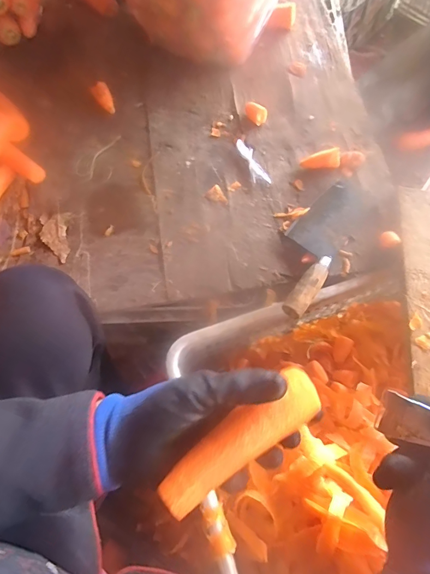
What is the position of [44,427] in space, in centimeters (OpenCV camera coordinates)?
(-12.3, 10.1, 27.1)

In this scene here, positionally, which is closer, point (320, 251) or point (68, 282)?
point (68, 282)

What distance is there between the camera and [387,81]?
991 millimetres

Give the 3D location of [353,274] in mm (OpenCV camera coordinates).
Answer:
(203, -19, 550)

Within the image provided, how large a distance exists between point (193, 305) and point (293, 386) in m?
0.290

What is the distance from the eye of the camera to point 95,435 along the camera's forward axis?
0.890ft

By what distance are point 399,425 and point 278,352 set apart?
13.06 inches

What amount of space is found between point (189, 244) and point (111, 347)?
0.320 m

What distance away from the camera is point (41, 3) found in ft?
2.473

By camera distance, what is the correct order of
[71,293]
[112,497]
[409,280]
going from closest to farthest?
[71,293], [409,280], [112,497]

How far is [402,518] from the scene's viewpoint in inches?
11.85

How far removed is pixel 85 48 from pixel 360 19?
0.752m

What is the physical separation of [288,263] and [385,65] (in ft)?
2.495

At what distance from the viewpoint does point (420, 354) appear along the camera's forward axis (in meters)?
0.486

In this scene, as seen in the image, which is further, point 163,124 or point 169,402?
point 163,124

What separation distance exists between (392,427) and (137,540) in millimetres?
557

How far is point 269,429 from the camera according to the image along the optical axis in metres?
0.279

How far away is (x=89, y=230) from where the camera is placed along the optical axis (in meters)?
0.591

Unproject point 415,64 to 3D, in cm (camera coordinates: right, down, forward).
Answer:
(51.4, -56.9, 95.9)

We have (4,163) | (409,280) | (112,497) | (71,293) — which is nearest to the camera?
(71,293)

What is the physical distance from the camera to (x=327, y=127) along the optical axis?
63.6 centimetres

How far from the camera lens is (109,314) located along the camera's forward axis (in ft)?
1.792

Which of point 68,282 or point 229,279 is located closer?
point 68,282
